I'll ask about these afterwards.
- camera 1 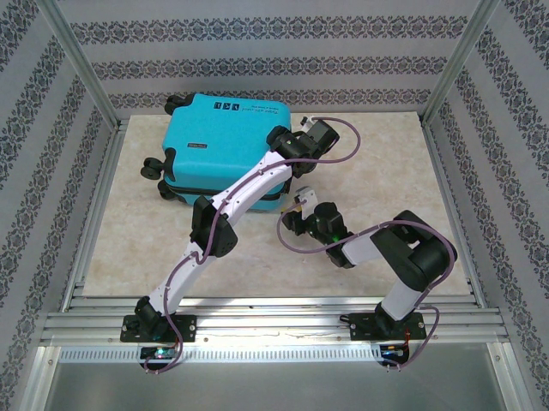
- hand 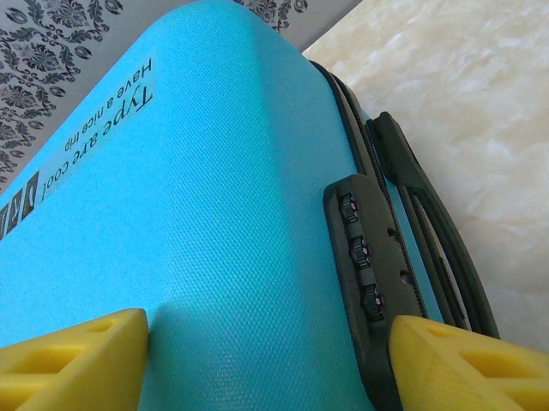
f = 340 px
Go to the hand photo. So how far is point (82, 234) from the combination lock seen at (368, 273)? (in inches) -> It comes to 4.6in.
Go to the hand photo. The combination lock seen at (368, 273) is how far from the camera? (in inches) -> About 4.1in.
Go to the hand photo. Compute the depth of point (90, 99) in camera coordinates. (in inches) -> Looks like 6.9in.
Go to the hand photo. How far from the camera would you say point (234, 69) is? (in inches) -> 4.9in.
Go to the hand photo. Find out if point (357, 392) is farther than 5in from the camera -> No
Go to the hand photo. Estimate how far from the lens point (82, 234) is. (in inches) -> Looks like 5.6in.
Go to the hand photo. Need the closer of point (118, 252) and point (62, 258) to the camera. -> The closer one is point (118, 252).
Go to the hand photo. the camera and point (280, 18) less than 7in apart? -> No
